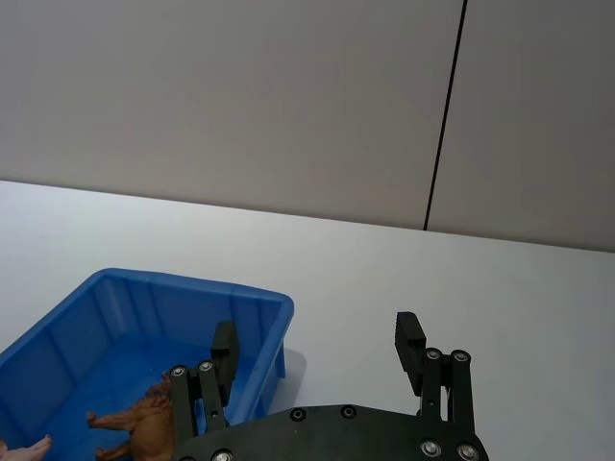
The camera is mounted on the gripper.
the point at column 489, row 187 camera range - 474mm.
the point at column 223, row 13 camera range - 449mm.
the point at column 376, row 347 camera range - 349mm.
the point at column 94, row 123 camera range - 566mm.
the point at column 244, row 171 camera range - 549mm.
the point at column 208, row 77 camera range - 492mm.
